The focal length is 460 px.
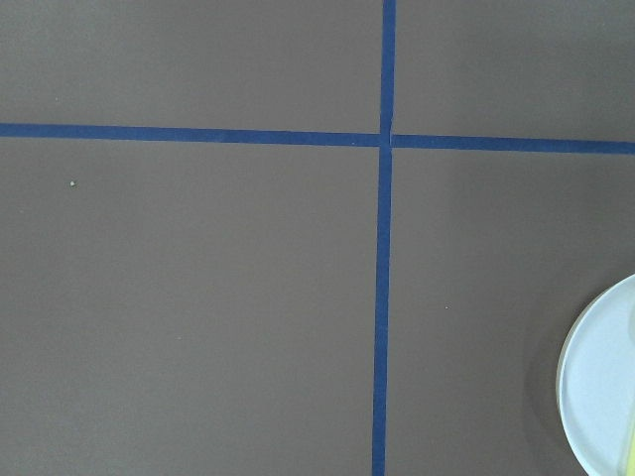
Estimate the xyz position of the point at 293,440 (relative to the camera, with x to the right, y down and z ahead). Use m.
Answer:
(-0.019, 0.153, 0.351)

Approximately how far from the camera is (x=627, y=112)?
1.156 ft

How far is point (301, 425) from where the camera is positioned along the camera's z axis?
1.152 feet

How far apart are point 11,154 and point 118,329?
0.154 m

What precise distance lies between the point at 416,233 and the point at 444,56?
0.449 ft

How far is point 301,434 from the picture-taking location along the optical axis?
13.83 inches

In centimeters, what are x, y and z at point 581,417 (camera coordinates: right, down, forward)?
(20.1, 13.5, 34.8)

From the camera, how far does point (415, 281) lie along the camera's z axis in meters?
0.351

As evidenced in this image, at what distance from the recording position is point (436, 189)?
1.150 feet

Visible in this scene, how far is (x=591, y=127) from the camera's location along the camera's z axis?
13.86 inches

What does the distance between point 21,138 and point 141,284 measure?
0.142 m

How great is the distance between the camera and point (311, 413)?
13.82 inches

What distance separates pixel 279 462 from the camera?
35.1 cm

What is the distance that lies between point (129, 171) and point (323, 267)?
163 millimetres

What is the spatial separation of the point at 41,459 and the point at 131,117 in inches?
10.58

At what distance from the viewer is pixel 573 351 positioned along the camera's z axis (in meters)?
0.346

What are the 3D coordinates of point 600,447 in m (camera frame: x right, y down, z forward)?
(0.216, 0.159, 0.350)

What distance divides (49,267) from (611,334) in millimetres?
427
